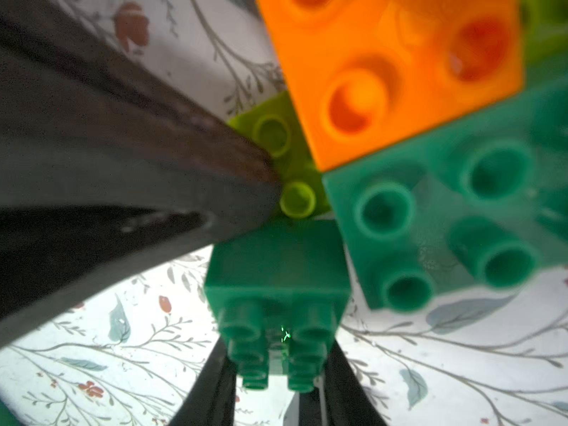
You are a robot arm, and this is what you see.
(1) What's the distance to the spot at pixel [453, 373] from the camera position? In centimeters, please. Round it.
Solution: Somewhere near 11 centimeters.
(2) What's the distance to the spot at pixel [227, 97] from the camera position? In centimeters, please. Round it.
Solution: Somewhere near 8 centimeters.
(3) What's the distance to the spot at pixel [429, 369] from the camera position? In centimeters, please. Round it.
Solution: Somewhere near 11 centimeters.
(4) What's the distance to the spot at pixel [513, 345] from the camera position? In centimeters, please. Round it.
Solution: Somewhere near 10 centimeters.
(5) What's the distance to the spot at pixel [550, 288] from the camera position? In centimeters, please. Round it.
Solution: Somewhere near 9 centimeters.
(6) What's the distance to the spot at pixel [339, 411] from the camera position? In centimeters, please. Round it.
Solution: Somewhere near 6 centimeters.
